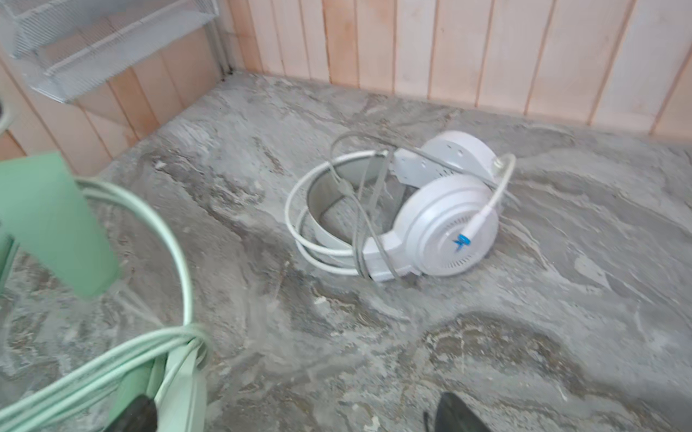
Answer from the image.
Please tell me the depth of the surface at <519, 378> as seen from the camera.
A) 521 millimetres B) 319 millimetres
B)
Which is nearer in depth, the surface at <361, 62> or the surface at <342, 402>?
A) the surface at <361, 62> B) the surface at <342, 402>
B)
What's the z-distance of the surface at <436, 351> from the camera?
A) 1152 millimetres B) 338 millimetres C) 624 millimetres
B)
Which has the larger depth value, the surface at <286, 386> or the surface at <60, 224>?
A) the surface at <286, 386> B) the surface at <60, 224>
A)
the depth at the surface at <660, 86>?
A) 173 millimetres B) 348 millimetres C) 245 millimetres D) 494 millimetres
D)
